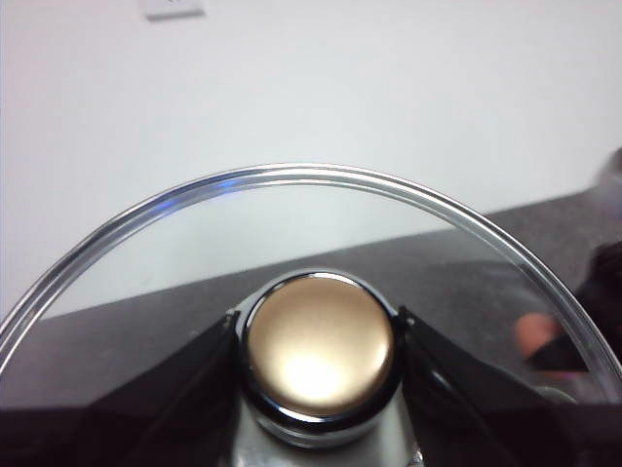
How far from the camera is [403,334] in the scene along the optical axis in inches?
4.38

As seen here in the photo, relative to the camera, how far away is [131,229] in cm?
19.8

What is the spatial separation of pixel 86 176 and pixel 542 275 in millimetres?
746

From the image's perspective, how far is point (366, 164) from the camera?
2.908 ft

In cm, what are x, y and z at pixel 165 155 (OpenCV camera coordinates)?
(-25.2, -13.5, 77.4)

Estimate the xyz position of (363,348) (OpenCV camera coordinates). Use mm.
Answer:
(12, 27, 103)

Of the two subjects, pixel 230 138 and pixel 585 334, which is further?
pixel 230 138

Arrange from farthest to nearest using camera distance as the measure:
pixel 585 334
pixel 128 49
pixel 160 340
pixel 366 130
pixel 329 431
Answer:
pixel 366 130
pixel 160 340
pixel 128 49
pixel 585 334
pixel 329 431

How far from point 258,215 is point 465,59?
501 millimetres

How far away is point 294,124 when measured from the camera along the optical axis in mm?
816

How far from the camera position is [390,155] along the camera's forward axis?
89.4 centimetres

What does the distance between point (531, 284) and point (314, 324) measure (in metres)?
0.124

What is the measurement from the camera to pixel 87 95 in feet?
2.326

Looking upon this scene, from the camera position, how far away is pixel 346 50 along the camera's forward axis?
79.1cm

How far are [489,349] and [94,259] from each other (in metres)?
0.621

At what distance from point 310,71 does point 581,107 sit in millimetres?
619

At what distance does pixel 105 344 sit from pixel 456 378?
0.781 metres

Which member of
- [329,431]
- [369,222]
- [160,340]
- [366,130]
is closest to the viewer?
[329,431]

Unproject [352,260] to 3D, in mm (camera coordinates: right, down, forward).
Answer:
(86, 56, 911)

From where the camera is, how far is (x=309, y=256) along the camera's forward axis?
0.941 meters

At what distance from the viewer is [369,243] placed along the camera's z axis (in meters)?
0.964

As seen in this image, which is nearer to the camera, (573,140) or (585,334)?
(585,334)

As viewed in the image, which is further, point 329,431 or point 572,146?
point 572,146
